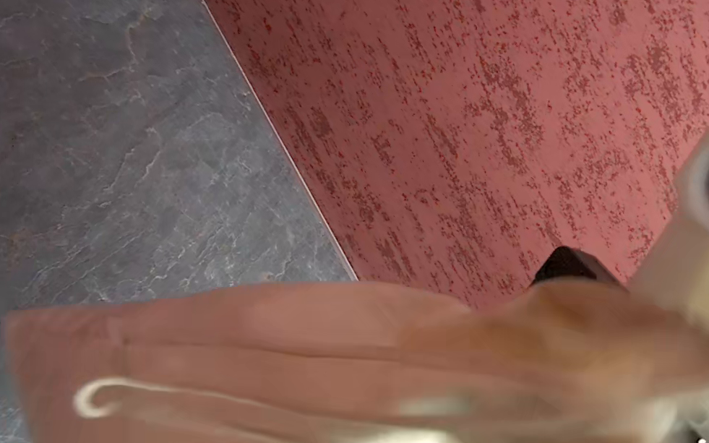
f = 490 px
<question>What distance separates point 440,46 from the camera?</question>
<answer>Estimated at 24.6 inches.</answer>
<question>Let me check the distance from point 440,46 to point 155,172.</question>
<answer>14.2 inches or so.</answer>
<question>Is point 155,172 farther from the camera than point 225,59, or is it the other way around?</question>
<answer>Point 225,59 is further.</answer>
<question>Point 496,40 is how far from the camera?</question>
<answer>About 23.3 inches from the camera.</answer>
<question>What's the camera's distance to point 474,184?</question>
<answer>Roughly 26.1 inches from the viewpoint.</answer>
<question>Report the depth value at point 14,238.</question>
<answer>Point 14,238 sits about 16.6 inches away.</answer>
